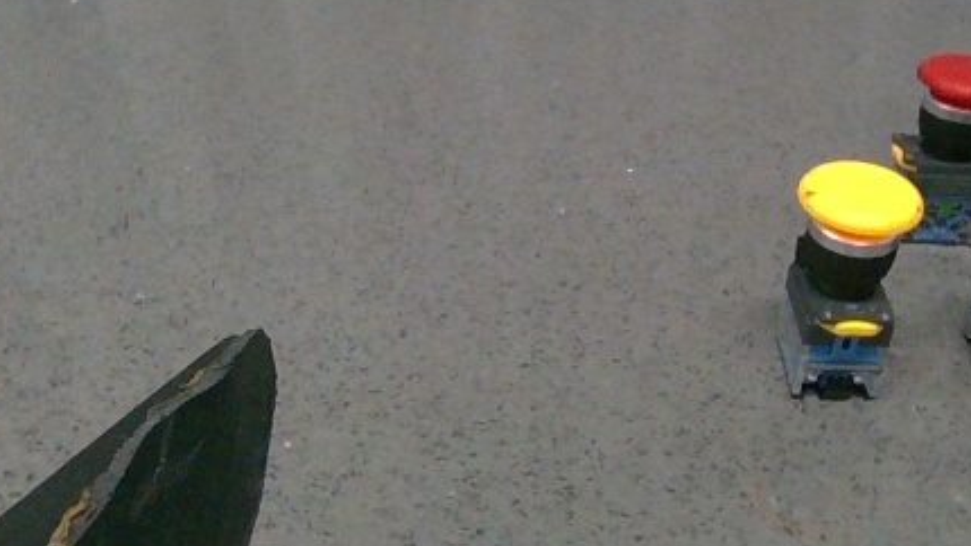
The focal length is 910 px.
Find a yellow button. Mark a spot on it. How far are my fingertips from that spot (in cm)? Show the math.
Where the fingertips would meet: at (627, 351), depth ≈ 10.2 cm
Yellow button: at (856, 199), depth ≈ 27.8 cm
Forward = object depth − fingertip depth = 27.8 − 10.2 = 17.6 cm
Right of the fingertips ≈ 8.7 cm
Down from the fingertips ≈ -1.0 cm
Straight-line distance = √(forward² + right² + down²) = √(17.6² + 8.7² + (-1.0)²) = 19.7 cm
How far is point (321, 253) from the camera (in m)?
0.372
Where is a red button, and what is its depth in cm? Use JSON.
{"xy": [967, 82], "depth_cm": 35.1}
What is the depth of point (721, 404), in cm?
30.0
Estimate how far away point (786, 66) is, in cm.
55.3
